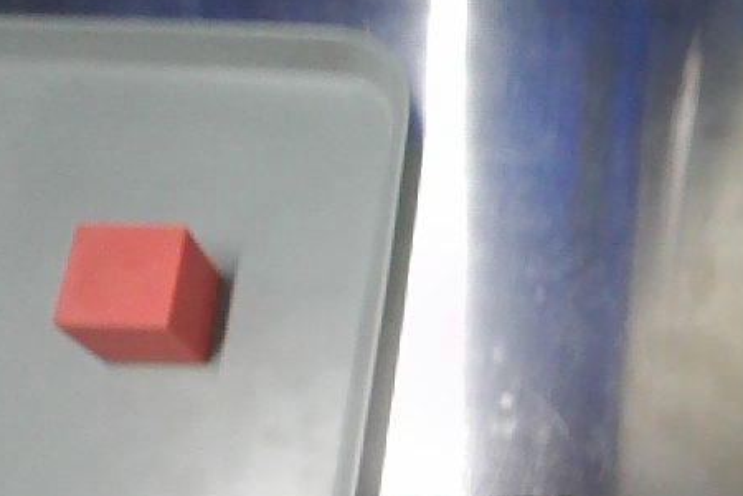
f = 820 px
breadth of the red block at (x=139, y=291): 48mm
